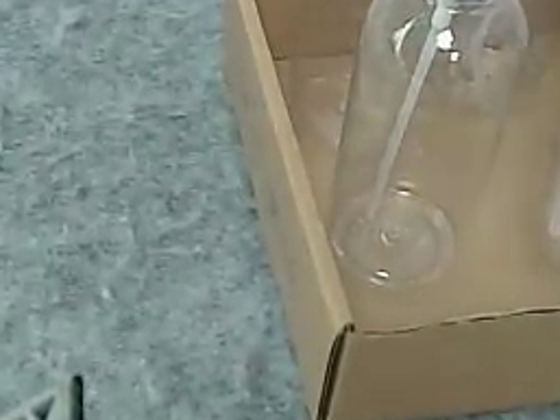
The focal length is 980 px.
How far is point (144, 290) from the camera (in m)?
0.334
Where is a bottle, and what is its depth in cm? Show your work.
Pixel: (445, 35)
Opposite edges: (370, 11), (521, 52)
Apparent span = √((521 - 370)² + (52 - 11)²) = 156 px
Actual span ≈ 4.2 cm
Depth = focal length × actual span / apparent span = 980 × 4.2 / 156 = 26.4 cm
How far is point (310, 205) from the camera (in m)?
0.278
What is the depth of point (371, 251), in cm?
33.1
